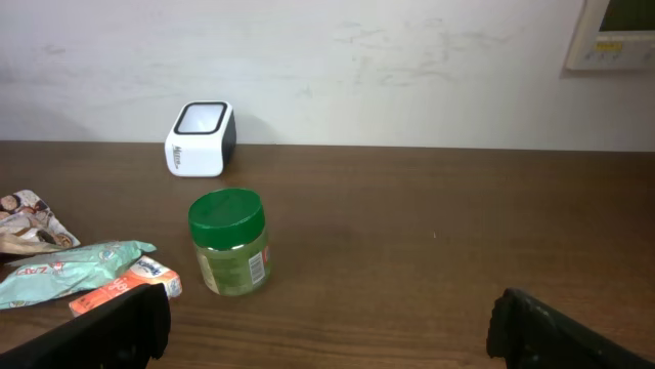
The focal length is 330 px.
point (265, 326) depth (from camera) ... 28.7 cm
point (231, 105)/point (315, 258) farther from lens ... point (231, 105)
camera-to-point (93, 284) distance ... 29.7 cm
depth reading for point (182, 243) ... 38.7 cm
